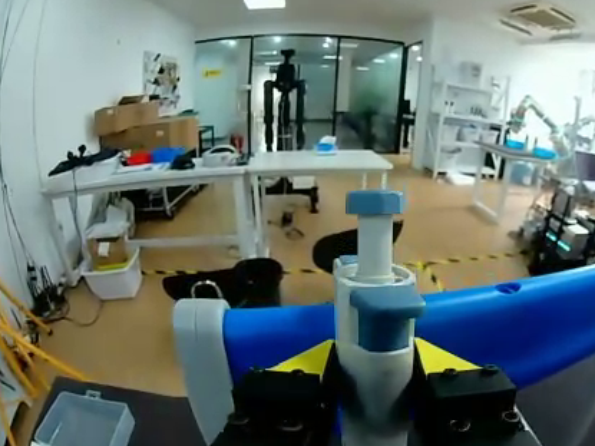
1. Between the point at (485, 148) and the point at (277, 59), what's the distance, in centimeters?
411 cm
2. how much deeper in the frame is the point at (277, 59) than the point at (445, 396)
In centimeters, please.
507 cm
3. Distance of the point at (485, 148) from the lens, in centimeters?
267 cm
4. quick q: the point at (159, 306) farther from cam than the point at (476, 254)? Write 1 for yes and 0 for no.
0
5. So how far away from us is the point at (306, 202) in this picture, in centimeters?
325 cm
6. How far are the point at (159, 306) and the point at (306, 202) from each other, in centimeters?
195 cm
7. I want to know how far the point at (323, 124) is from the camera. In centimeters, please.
555 cm
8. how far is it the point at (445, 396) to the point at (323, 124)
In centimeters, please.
583 cm
